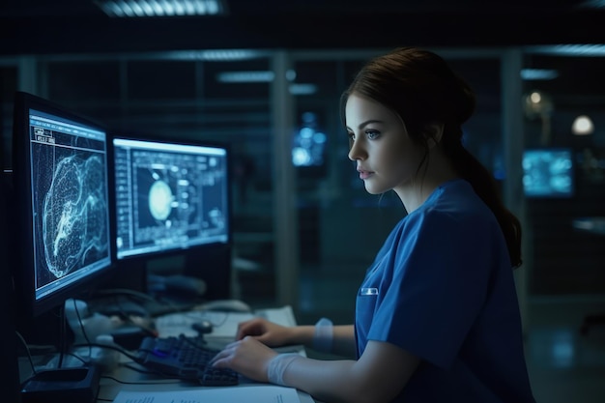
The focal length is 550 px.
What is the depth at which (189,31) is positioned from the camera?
14.4ft

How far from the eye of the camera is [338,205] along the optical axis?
595 cm

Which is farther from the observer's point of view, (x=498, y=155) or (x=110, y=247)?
(x=498, y=155)

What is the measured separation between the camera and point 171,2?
3814mm

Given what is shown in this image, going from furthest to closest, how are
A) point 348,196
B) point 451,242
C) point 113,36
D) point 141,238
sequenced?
point 348,196 → point 113,36 → point 141,238 → point 451,242

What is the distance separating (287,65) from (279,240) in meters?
1.44

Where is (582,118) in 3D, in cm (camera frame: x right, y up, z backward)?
(314, 93, -620)

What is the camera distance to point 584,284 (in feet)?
21.0

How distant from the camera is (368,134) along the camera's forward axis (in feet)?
3.46

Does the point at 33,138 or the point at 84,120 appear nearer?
the point at 33,138

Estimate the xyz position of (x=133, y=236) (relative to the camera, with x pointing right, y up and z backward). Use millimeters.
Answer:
(-493, -102, -1617)

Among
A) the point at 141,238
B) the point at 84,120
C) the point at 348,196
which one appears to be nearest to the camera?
the point at 84,120

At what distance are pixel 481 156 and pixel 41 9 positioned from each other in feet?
13.9

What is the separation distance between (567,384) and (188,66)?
4.47m

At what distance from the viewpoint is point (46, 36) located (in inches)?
173

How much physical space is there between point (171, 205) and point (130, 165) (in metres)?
0.23

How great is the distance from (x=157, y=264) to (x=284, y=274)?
84.1 inches

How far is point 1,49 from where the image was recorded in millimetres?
4418

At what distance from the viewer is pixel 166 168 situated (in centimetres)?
175

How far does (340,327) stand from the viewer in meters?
1.38

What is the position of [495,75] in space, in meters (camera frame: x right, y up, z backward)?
(2.23, 1.46, -6.41)

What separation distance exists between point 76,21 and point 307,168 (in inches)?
103

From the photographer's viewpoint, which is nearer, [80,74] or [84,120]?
[84,120]
